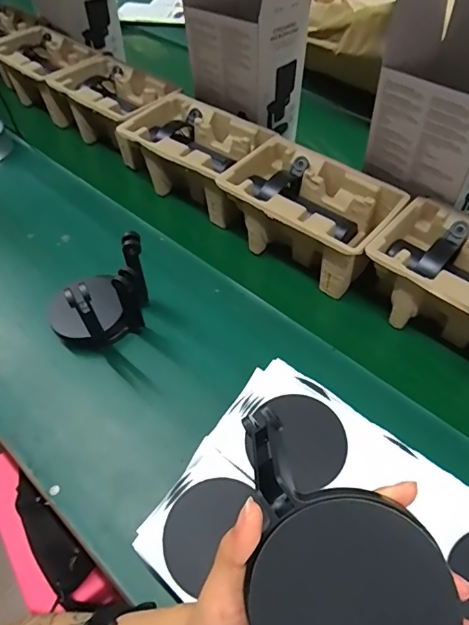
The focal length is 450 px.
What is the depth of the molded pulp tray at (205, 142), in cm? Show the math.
Edges: (158, 194), (250, 122)
Physical size ~ 19.3 cm
Size in the image = sqrt((250 - 158)**2 + (194 - 122)**2) = 117 px
Distance = focal length * physical size / size in the image = 450 * 19.3 / 117 = 74.2 cm
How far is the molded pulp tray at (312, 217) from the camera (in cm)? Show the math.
Edges: (216, 177), (368, 264)
Physical size ~ 25.0 cm
Size in the image = sqrt((368 - 216)**2 + (264 - 177)**2) = 175 px
Distance = focal length * physical size / size in the image = 450 * 25.0 / 175 = 64.3 cm
